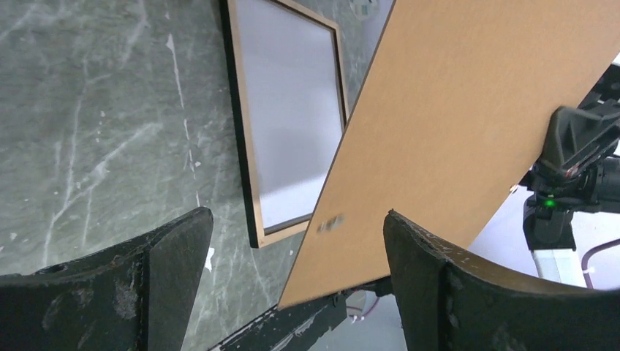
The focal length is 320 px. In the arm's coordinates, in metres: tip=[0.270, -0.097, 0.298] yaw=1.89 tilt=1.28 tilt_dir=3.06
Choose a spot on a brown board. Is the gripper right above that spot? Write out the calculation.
Brown board: at (483, 62)
Spot straight below the gripper: (81, 224)
Offset right in the image ≈ 0.114 m
Offset up in the image ≈ 0.109 m
Image right, in the arm's axes = (cos(yaw), sin(yaw)) = (cos(1.89), sin(1.89)) = (-0.314, 0.949)
Image up, in the arm's axes = (-sin(yaw), cos(yaw)) = (-0.949, -0.314)
Move = offset right × image right + offset up × image up = 0.114 × (-0.314, 0.949) + 0.109 × (-0.949, -0.314) = (-0.139, 0.074) m
Goal = tip + move = (0.270, -0.097) + (-0.139, 0.074) = (0.131, -0.023) m
Length of the move = √((-0.139)² + 0.074²) = 0.157 m
Lined up (within 0.02 m)? 0.157 ≥ 0.02, so no
